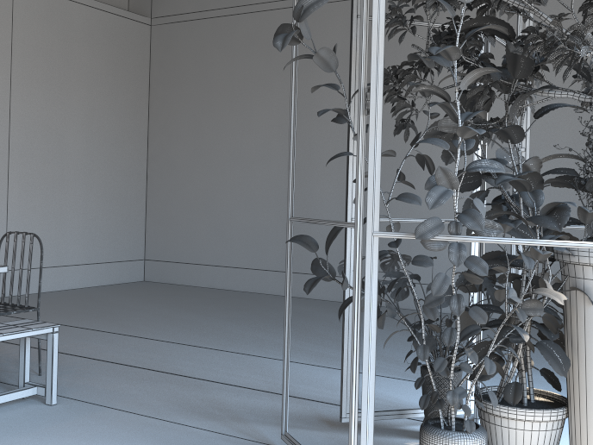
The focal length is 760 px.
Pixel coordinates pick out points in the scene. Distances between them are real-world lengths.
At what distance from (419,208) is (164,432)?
18.4 ft

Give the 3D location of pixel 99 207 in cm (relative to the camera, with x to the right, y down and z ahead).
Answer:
(-269, -21, 1032)

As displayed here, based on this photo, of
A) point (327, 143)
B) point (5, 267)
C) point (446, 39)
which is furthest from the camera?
point (327, 143)

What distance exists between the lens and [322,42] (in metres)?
9.69

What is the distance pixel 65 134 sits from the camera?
9705 mm

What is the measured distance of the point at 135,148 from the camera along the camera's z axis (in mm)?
10900

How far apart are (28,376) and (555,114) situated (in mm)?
6128

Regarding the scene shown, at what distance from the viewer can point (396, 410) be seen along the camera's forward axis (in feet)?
14.1

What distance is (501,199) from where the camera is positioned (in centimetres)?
387

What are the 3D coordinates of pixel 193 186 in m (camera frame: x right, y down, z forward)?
(-1.46, -0.51, 10.73)

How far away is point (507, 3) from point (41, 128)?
7.04 meters

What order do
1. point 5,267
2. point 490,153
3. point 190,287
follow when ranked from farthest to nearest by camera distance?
point 190,287 → point 490,153 → point 5,267

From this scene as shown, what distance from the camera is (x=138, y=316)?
7.93 m

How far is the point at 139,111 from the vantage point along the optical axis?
10931 millimetres

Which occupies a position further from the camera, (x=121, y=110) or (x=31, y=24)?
(x=121, y=110)

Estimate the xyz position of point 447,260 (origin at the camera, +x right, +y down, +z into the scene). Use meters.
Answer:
(1.73, 0.43, 8.93)

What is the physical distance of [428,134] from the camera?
3.76 metres

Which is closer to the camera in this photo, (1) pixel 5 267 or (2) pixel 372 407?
(2) pixel 372 407

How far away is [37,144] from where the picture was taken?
9317mm

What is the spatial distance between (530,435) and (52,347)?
8.77 feet

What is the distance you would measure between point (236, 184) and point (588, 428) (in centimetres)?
740

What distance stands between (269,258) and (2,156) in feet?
11.8

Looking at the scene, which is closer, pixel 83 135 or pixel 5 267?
pixel 5 267
